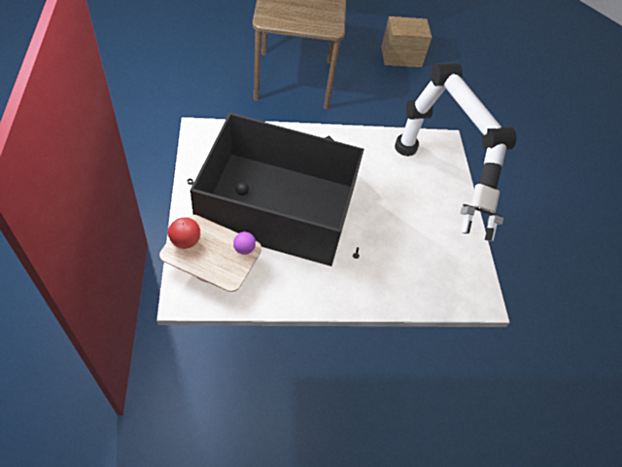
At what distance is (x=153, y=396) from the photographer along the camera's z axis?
2.039 metres

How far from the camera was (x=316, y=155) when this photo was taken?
161.5 centimetres

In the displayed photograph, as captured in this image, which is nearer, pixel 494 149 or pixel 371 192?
pixel 494 149

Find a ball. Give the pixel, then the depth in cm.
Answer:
(244,243), 139.0 cm

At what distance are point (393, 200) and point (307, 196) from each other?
0.856 feet

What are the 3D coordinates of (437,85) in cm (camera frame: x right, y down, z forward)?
(33.4, -39.0, 145.7)

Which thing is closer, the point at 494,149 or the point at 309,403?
the point at 494,149

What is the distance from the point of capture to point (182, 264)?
1399 mm

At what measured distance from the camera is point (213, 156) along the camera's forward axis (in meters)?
1.512

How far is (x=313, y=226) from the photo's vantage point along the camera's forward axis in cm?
139.3

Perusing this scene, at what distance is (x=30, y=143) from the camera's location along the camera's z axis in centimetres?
109.9

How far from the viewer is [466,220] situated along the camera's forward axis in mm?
1372

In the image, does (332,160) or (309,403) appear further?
(309,403)

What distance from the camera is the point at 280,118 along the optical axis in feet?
9.560

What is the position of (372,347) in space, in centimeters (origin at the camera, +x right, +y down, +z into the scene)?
(25.0, 46.2, 223.8)

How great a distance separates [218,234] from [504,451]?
4.581 ft

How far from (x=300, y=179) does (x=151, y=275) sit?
3.156 feet

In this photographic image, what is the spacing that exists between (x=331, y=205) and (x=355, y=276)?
0.799ft
